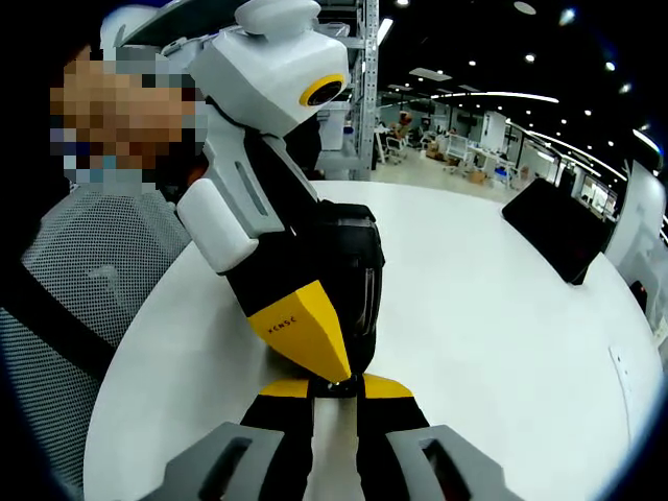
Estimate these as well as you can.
Query: Give me the range from the camera to the point at 327,193.
Result: The range from the camera to the point at 327,193 is 39.2 cm.
Query: What distance is there between the point at 327,193 and the point at 438,219?
Result: Taking depth into account, the point at 327,193 and the point at 438,219 are 20.3 cm apart.
Query: Given the point at 370,148 and the point at 438,219, return the one closer to the camera.
Result: Comparing the point at 370,148 and the point at 438,219, the smaller distance from the camera belongs to the point at 438,219.
Query: Camera distance of the point at 183,292?
Result: Measured from the camera, the point at 183,292 is 18.2 cm away.
